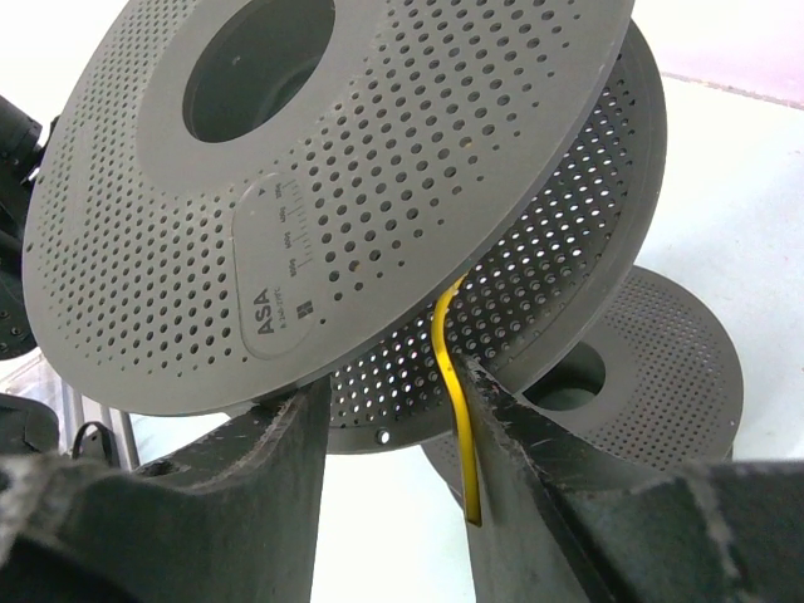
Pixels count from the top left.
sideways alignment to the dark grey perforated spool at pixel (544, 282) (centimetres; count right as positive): 4.0
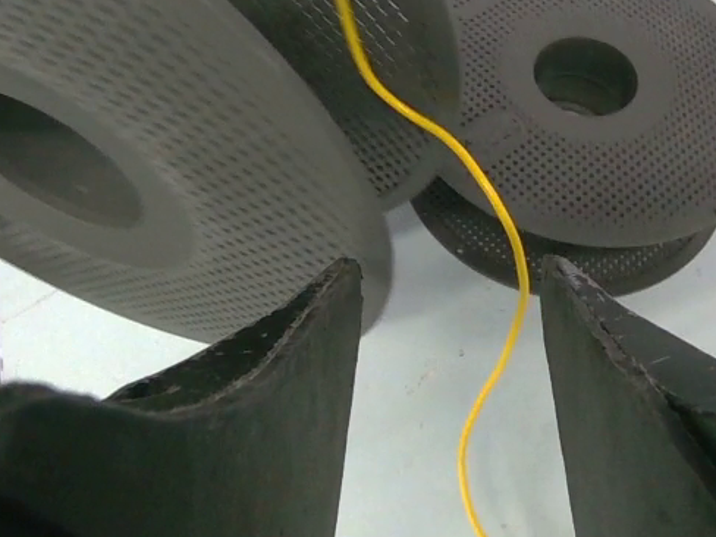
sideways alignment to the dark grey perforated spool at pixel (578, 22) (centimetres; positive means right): 6.9
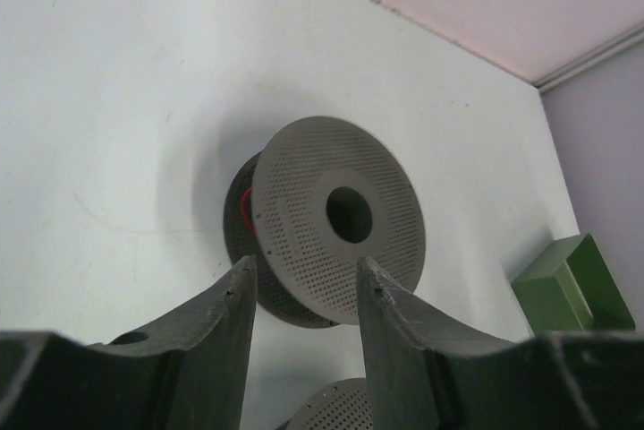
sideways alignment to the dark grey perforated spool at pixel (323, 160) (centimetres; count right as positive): 1.3
